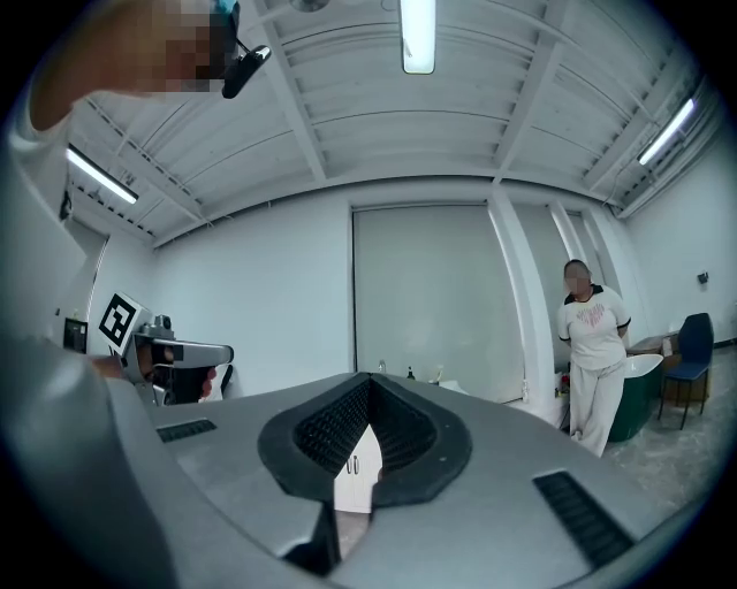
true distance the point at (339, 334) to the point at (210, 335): 1.53 m.
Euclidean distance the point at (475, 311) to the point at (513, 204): 1.50 m.
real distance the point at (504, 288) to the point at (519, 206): 1.17 m.
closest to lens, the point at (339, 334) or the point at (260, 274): The point at (339, 334).
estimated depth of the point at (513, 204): 1.64 m.
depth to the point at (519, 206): 1.63 m.
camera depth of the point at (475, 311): 1.43 m.
